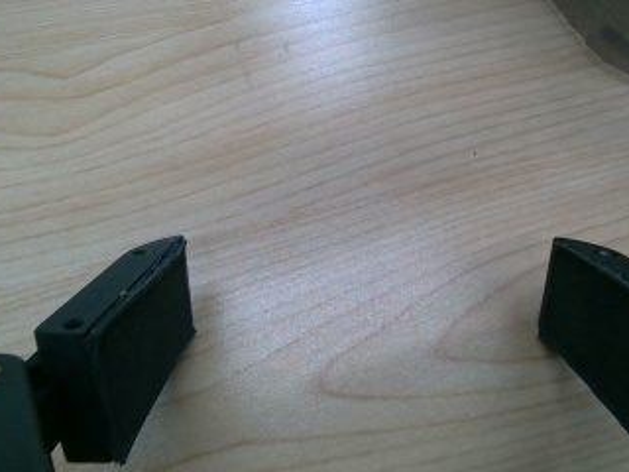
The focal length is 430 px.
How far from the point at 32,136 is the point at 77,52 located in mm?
38

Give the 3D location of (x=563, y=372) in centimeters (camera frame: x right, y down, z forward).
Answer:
(5.6, 3.1, 9.3)

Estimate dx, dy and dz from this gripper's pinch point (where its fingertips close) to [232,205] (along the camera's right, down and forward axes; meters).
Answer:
(-0.036, -0.015, 0.005)

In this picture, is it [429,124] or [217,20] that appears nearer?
[429,124]

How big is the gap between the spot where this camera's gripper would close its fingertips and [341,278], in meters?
0.01

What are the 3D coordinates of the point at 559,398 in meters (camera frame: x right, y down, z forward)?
(0.054, 0.035, 0.091)

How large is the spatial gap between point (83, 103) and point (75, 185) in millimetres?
32

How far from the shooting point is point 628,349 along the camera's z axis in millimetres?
57

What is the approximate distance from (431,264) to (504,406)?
36 millimetres

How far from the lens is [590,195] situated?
116mm

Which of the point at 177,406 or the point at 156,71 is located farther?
the point at 156,71

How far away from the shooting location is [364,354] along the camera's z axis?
97mm

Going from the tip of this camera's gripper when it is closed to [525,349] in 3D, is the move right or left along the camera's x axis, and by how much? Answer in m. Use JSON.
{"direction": "right", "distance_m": 0.035}

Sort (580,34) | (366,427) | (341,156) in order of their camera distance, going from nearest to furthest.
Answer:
(366,427) → (341,156) → (580,34)

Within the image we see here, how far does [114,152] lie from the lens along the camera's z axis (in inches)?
4.97

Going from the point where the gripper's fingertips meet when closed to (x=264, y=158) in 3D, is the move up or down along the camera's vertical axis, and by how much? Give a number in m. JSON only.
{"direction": "up", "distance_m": 0.029}

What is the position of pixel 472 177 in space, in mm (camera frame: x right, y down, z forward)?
(45, -16, 119)

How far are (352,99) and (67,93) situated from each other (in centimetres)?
9.2

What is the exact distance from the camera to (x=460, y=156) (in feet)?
0.40

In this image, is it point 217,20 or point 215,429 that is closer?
point 215,429

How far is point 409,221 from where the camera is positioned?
113 millimetres

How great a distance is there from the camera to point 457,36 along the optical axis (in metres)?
0.15

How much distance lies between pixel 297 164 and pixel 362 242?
31mm

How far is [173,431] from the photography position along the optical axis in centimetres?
9.0

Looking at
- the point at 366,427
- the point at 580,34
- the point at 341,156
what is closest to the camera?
the point at 366,427

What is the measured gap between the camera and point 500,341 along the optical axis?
97 millimetres

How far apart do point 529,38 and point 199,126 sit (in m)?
0.12
